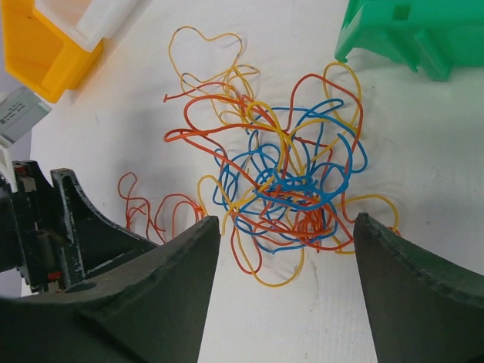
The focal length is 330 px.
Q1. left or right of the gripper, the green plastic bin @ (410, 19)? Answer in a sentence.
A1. Relative to the gripper, the green plastic bin @ (410, 19) is on the right.

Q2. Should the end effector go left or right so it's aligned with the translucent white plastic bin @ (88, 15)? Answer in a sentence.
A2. The translucent white plastic bin @ (88, 15) lies to the gripper's left.

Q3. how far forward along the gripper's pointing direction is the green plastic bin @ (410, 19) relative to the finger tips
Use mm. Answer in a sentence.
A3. Along the gripper's pointing direction, the green plastic bin @ (410, 19) lies ahead of the fingertips by 47 millimetres.

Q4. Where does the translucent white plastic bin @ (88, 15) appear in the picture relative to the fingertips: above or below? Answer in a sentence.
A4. The translucent white plastic bin @ (88, 15) appears above the fingertips in the picture.

